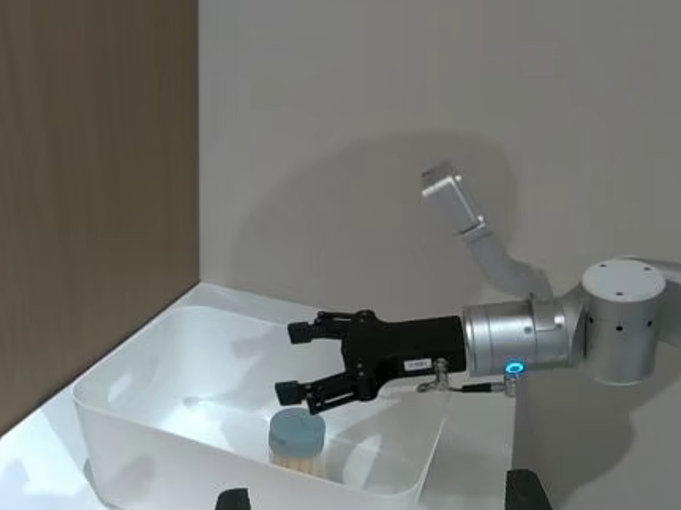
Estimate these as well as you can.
Which of the spot at pixel 3,315 or the spot at pixel 321,213 is the shorter distance from the camera?

The spot at pixel 3,315 is closer to the camera.

quick q: the spot at pixel 400,231 farther from cam than the spot at pixel 568,30?

yes

Which is nearer in depth, the spot at pixel 133,43 or the spot at pixel 596,495?

The spot at pixel 133,43.

depth of the spot at pixel 376,278

Roughly 86.1 centimetres from the viewpoint.

how far between the spot at pixel 596,495 and the spot at pixel 321,213

56.3 centimetres

